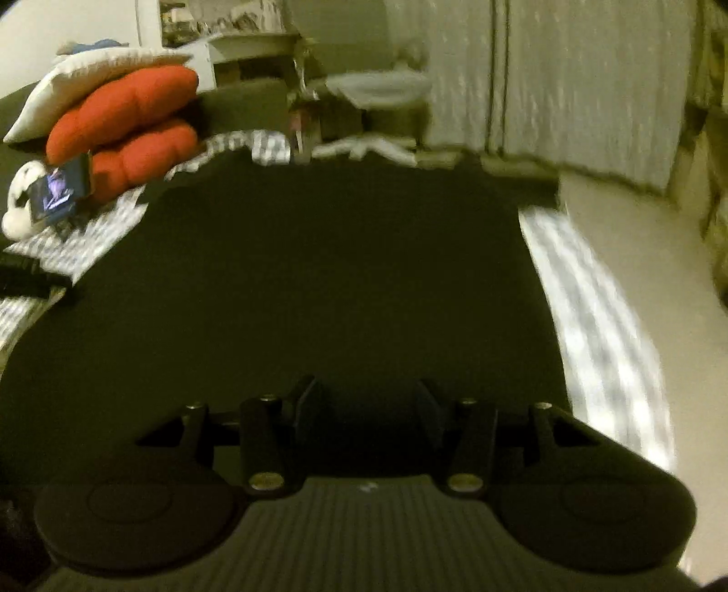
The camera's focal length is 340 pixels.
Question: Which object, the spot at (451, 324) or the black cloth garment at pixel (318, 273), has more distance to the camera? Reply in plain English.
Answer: Measured from the camera, the farther of the spot at (451, 324) and the black cloth garment at pixel (318, 273) is the black cloth garment at pixel (318, 273).

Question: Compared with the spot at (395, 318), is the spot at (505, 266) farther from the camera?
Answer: Yes

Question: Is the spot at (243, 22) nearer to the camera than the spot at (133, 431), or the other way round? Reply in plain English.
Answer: Of the spot at (133, 431) and the spot at (243, 22), the lower depth value goes to the spot at (133, 431).

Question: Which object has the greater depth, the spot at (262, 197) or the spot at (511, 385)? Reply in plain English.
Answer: Seen from the camera, of the spot at (262, 197) and the spot at (511, 385) the further one is the spot at (262, 197).

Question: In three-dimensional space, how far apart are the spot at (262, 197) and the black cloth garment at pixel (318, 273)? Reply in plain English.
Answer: The distance separating the spot at (262, 197) and the black cloth garment at pixel (318, 273) is roughly 17.7 centimeters.

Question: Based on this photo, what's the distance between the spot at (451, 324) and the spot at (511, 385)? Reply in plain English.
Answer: Going straight from the spot at (451, 324) to the spot at (511, 385) covers 4.9 centimeters.

